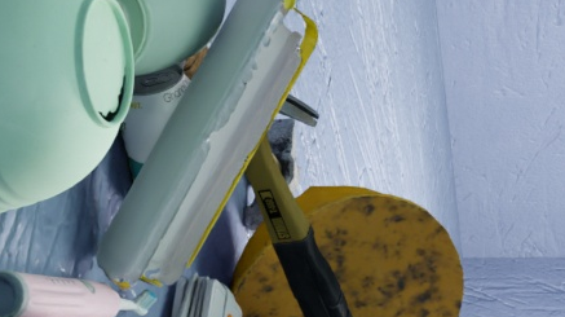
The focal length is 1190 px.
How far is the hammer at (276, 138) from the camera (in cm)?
101.4
